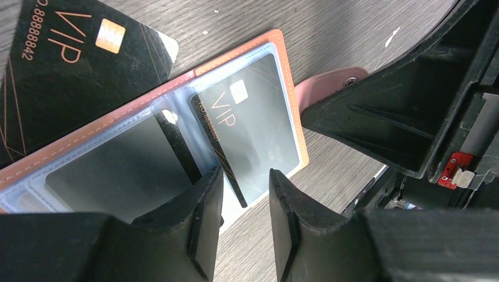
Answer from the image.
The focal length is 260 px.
To grasp the black credit card marked VIP at pixel 198,105, the jaws have to slide left.
Only counting the approach direction, the black credit card marked VIP at pixel 198,105 is forward of the fingertip plane by 15 millimetres.
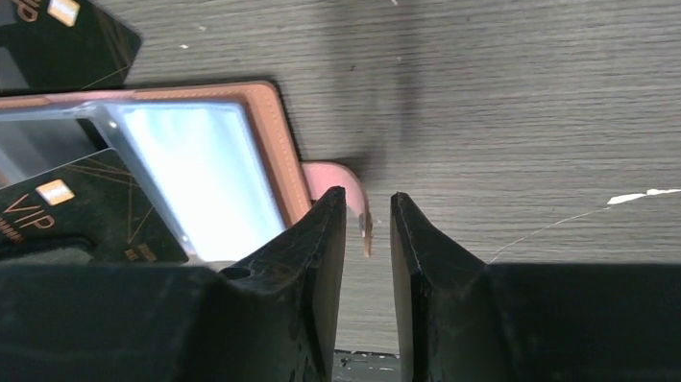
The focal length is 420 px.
To grasp the black credit card at pixel 54,46, the jaws have to slide left.
Only counting the approach direction, the black credit card at pixel 54,46 is forward of the fingertip plane by 50 millimetres.
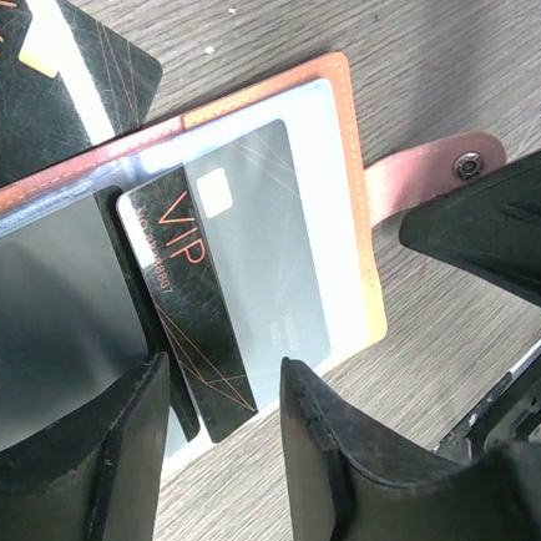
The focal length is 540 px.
To grasp the black card at pixel 8,86, the jaws have to slide left.
Only counting the approach direction, the black card at pixel 8,86 is forward of the fingertip plane by 25 millimetres.
